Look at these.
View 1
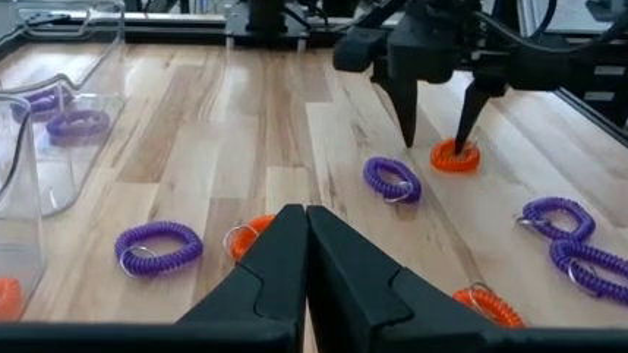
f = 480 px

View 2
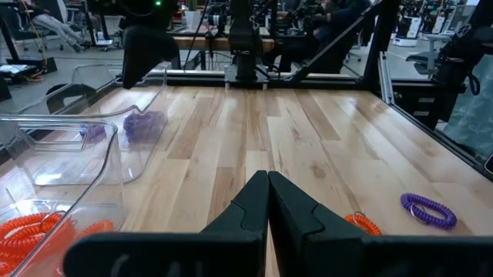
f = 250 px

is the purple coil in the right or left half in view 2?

right

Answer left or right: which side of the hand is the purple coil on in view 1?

right

